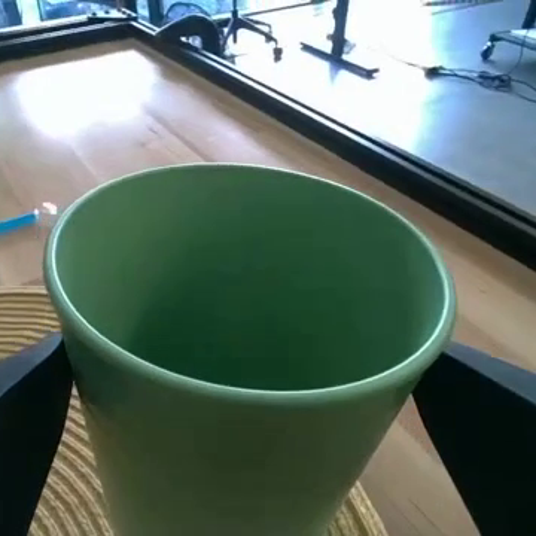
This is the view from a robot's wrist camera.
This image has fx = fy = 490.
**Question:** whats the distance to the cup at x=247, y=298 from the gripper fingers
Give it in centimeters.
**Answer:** 3 cm

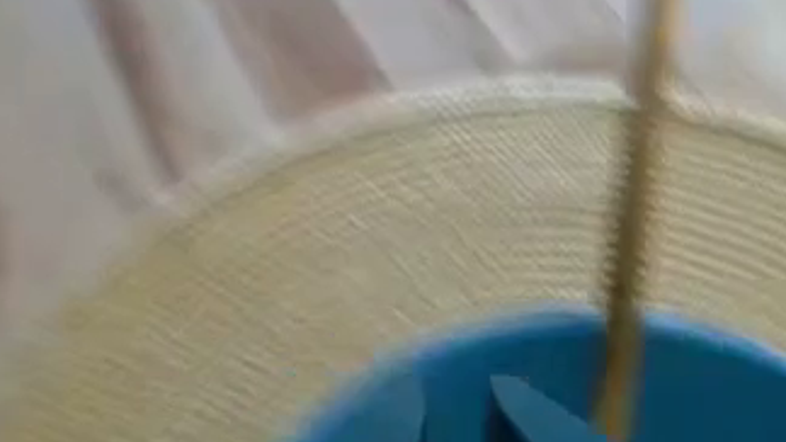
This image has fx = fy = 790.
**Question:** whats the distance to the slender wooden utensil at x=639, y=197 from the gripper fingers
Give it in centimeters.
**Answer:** 16 cm

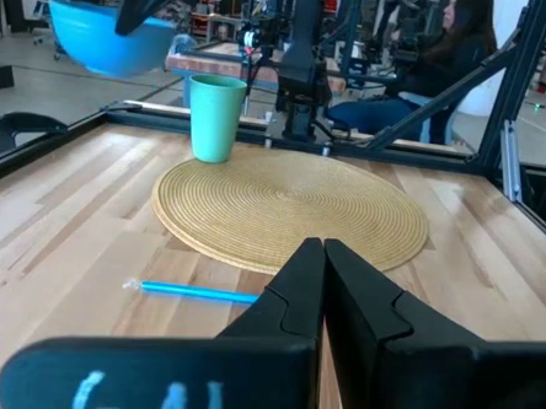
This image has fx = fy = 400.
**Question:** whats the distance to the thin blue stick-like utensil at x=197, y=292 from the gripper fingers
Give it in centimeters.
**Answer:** 27 cm

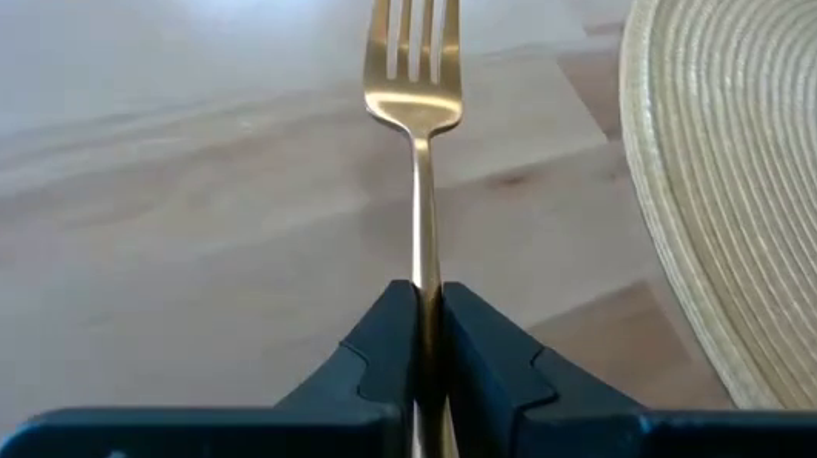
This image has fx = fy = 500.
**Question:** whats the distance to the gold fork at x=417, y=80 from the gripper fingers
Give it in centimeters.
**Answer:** 6 cm

